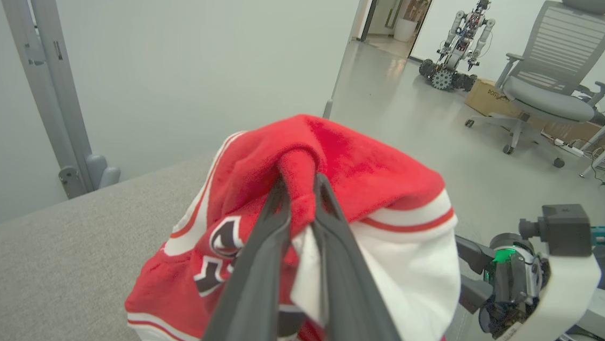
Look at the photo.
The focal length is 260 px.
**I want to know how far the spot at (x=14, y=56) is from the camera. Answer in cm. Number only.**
38.2

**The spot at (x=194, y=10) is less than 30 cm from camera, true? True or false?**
false

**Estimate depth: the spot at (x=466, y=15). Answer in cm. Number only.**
246.1

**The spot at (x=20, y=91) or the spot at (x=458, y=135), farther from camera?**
spot at (x=458, y=135)

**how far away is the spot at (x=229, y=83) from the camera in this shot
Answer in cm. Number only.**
72.0

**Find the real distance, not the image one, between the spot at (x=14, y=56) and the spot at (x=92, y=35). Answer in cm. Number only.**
12.6

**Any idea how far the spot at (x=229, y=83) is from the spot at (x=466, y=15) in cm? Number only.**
278.8

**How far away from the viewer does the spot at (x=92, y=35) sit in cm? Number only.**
44.4

